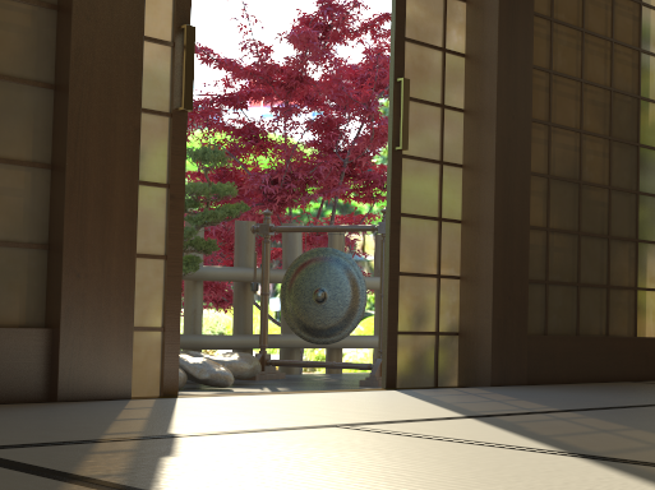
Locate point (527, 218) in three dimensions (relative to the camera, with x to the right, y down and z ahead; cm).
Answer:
(90, -12, 504)

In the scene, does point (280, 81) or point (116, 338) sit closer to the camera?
point (116, 338)

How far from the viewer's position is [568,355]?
5.29 m

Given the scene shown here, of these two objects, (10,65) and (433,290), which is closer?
(10,65)

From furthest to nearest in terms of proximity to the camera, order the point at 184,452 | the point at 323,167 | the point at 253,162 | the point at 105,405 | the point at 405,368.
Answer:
the point at 253,162, the point at 323,167, the point at 405,368, the point at 105,405, the point at 184,452

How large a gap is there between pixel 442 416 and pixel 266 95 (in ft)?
22.1

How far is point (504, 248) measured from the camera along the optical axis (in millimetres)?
4923

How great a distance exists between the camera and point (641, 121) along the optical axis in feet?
19.2

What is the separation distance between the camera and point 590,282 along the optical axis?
5511mm

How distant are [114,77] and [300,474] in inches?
79.5

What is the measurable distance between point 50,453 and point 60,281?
4.52ft

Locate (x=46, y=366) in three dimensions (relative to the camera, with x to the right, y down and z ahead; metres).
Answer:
(-0.85, 0.37, 3.50)

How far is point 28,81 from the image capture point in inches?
139

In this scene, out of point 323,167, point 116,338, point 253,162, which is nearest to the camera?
point 116,338

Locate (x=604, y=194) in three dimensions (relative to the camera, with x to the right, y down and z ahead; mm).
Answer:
(1387, -253, 5610)

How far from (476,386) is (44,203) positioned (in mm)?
2153

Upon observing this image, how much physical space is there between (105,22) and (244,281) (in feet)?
12.7

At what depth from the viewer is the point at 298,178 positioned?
8.62m

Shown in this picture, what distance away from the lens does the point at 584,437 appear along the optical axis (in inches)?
106

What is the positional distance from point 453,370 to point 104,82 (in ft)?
7.04

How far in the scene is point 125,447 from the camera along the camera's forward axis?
2.30m

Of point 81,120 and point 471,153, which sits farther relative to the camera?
point 471,153

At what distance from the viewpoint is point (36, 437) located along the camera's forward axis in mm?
2461
